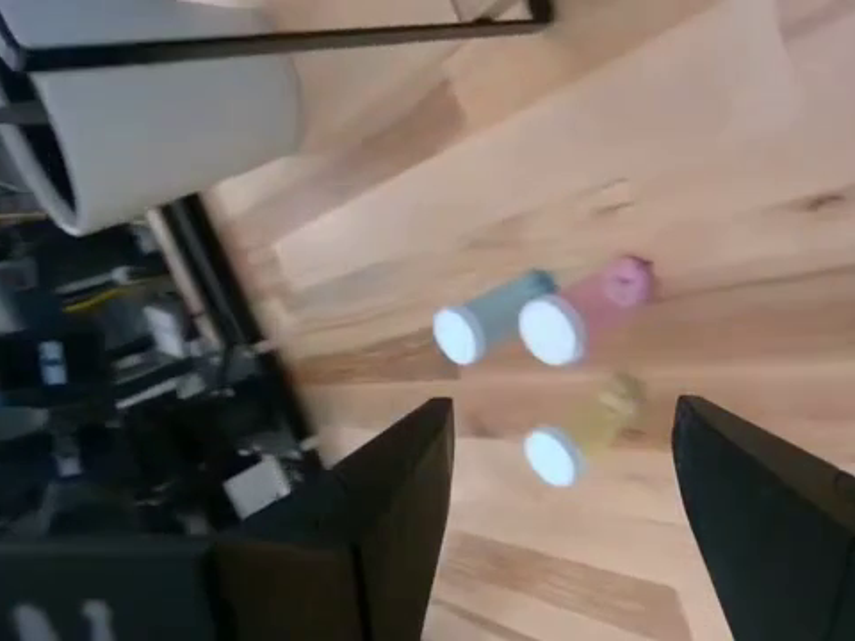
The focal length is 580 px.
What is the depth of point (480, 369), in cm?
36.0
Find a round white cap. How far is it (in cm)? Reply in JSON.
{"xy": [553, 454], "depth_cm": 24.6}
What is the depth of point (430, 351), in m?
0.391
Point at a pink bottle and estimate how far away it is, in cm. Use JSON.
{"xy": [565, 317], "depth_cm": 21.0}
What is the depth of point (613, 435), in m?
0.293
